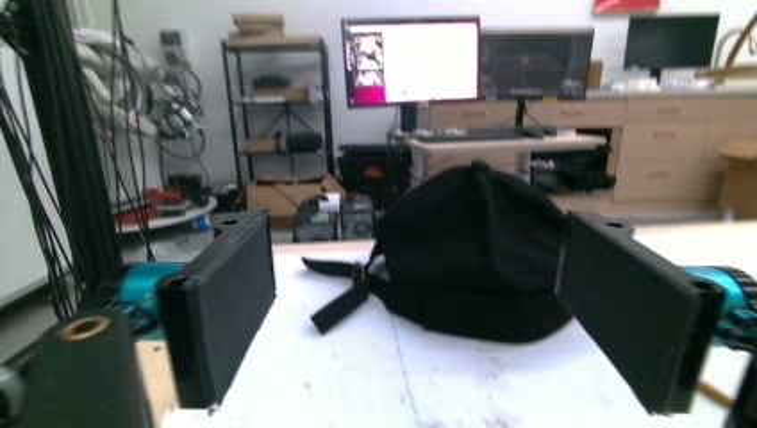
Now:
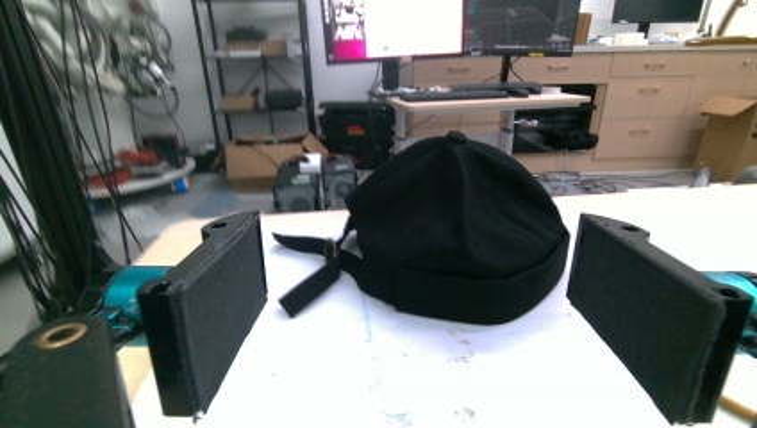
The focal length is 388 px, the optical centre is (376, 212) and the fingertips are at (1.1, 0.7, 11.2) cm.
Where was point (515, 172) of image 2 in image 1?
[536, 198]
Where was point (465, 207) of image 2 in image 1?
[490, 229]
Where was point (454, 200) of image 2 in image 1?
[479, 223]
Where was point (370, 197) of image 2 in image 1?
[398, 221]
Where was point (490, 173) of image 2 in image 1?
[512, 199]
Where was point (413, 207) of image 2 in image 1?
[439, 231]
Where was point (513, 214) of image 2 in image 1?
[535, 238]
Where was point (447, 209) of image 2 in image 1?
[473, 231]
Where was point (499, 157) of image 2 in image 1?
[520, 186]
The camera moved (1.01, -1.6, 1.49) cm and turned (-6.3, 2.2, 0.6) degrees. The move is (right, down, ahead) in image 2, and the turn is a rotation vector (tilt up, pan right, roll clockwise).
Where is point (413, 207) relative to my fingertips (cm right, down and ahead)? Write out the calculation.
Match in image 1: (439, 231)
Lens distortion: small
Without the rotation = (439, 231) rotated by (6.3, -2.2, -0.6) degrees = (424, 188)
Disparity in y = 188 − 207 = -19 px
Pixels from centre = 188 − 212 = -24 px
Depth = (focal length × move down − pixels from centre × move ahead) ÷ disparity = (388 × (-1.6) − (-24) × 1.49) ÷ (-19) = (-620.8 − (-35.76)) ÷ (-19) = -585.04 ÷ (-19) = 30.8 cm
Right of the camera = (x − centre x) × depth ÷ focal length = (413 − 376) × 30.8 ÷ 388 = 2.9 cm
Down from the camera = (y − centre y) × depth ÷ focal length = (207 − 212) × 30.8 ÷ 388 = -0.4 cm
From the fingertips = (right, down, depth) − fingertips = (2.9, -0.4, 30.8) − (1.1, 0.7, 11.2) = (1.8, -1.1, 19.6) cm
Between the fingers? no
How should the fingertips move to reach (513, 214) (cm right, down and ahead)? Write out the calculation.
Match in image 1: (535, 238)
Lens distortion: small
Without the rotation = (535, 238) rotated by (6.3, -2.2, -0.6) degrees = (518, 194)
Disparity in y = 194 − 214 = -20 px
Pixels from centre = 194 − 212 = -18 px
Depth = (focal length × move down − pixels from centre × move ahead) ÷ disparity = (388 × (-1.6) − (-18) × 1.49) ÷ (-20) = (-620.8 − (-26.82)) ÷ (-20) = -593.98 ÷ (-20) = 29.7 cm
Right of the camera = (x − centre x) × depth ÷ focal length = (513 − 376) × 29.7 ÷ 388 = 10.5 cm
Down from the camera = (y − centre y) × depth ÷ focal length = (214 − 212) × 29.7 ÷ 388 = 0.2 cm
From the fingertips = (right, down, depth) − fingertips = (10.5, 0.2, 29.7) − (1.1, 0.7, 11.2) = (9.4, -0.5, 18.5) cm
Between the fingers? no
